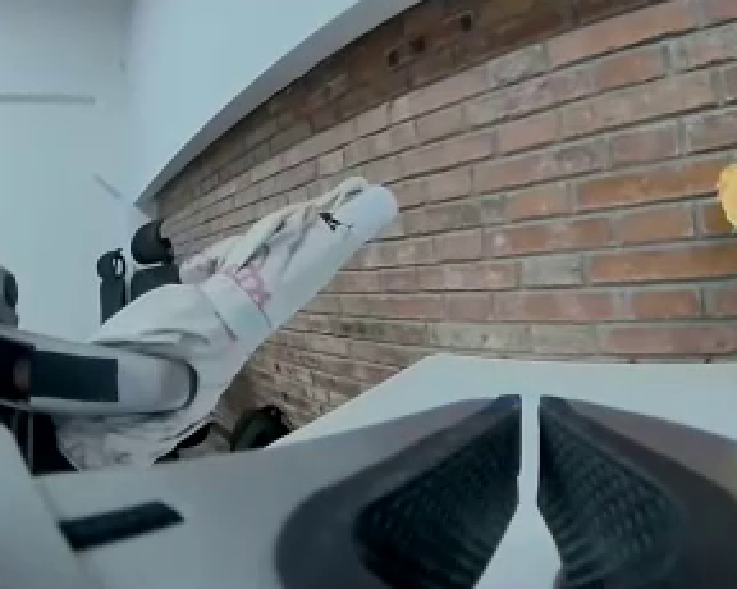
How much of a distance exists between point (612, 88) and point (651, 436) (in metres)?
0.55

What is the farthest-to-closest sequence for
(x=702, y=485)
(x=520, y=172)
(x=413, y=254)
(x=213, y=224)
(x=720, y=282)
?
1. (x=213, y=224)
2. (x=413, y=254)
3. (x=520, y=172)
4. (x=720, y=282)
5. (x=702, y=485)

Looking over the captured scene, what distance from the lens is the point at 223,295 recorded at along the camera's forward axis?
0.768 ft

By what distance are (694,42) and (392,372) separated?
3.005ft

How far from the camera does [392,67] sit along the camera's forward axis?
74.3cm

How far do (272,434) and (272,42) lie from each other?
1288 mm

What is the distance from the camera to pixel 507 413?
10.3 cm

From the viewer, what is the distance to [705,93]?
0.32 m

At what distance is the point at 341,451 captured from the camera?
92mm

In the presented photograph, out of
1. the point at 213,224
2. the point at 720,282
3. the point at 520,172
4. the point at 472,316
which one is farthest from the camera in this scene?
the point at 213,224

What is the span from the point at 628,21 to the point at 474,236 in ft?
1.48

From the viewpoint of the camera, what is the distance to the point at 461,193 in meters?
0.68

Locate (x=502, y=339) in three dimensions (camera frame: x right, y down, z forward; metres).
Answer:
(0.240, 0.089, 0.696)

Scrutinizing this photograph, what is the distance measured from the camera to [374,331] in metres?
0.99

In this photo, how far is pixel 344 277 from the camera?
1.03 m

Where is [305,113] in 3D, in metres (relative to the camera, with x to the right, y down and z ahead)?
(-0.193, -0.472, 1.023)

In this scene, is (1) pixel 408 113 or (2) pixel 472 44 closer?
(2) pixel 472 44

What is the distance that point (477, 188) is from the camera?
2.140 ft

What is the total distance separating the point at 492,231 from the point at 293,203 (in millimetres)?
684

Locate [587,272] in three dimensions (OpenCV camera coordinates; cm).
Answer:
(33.0, -2.4, 53.1)

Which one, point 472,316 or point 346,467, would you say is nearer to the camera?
point 346,467

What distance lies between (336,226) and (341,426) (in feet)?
1.43

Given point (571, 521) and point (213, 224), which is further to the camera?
point (213, 224)
